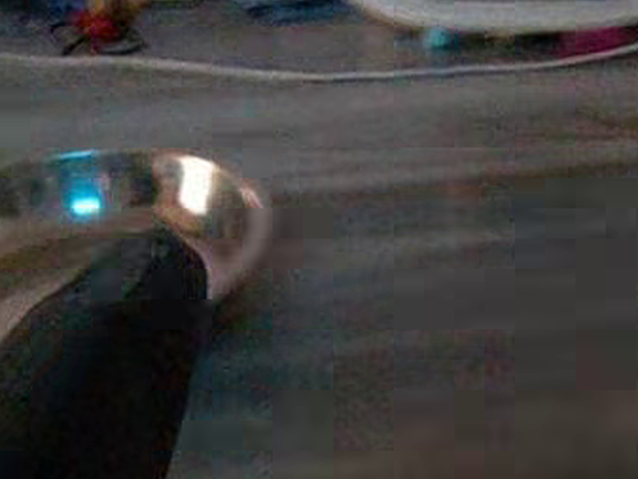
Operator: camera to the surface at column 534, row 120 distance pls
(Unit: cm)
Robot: 35 cm.
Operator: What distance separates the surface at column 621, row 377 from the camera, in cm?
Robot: 19 cm.
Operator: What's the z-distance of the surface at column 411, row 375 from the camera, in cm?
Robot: 20 cm.
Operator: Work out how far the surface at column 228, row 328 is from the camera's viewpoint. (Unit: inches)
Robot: 9 in.
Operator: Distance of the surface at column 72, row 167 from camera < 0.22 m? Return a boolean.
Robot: False
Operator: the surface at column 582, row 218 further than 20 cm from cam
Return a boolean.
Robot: True
